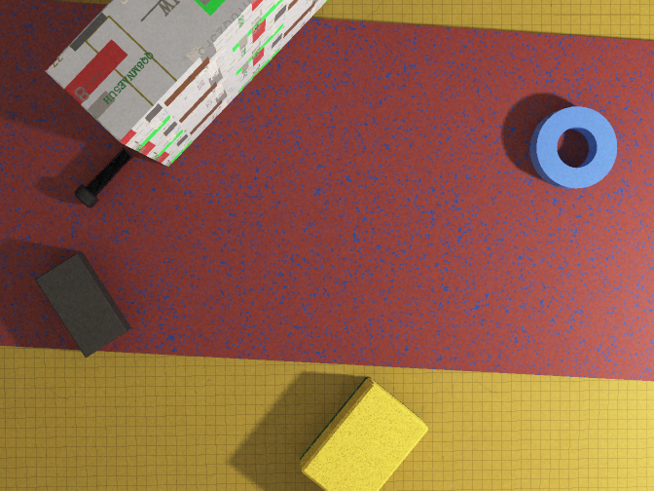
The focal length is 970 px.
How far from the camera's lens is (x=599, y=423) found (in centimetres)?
80.7

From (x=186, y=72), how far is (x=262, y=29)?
0.118 metres

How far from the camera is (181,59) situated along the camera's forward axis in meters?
0.493

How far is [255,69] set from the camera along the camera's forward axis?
73.8 centimetres

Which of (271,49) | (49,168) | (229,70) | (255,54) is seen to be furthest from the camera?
(49,168)

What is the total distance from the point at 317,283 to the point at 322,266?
0.048ft

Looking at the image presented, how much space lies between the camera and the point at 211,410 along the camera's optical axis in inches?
30.82

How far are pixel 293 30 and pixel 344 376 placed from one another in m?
0.276

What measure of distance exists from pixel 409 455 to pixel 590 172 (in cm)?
26.8

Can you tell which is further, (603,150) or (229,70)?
(603,150)

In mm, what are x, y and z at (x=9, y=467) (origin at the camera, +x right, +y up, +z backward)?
(-255, -178, -772)

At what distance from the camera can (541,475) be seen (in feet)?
2.640

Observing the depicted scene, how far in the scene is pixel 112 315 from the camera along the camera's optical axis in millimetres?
744

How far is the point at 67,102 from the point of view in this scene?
30.03 inches

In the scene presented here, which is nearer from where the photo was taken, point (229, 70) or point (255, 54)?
point (229, 70)

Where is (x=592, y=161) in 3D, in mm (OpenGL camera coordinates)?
(208, 66, -776)

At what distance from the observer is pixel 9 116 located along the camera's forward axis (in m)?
0.760
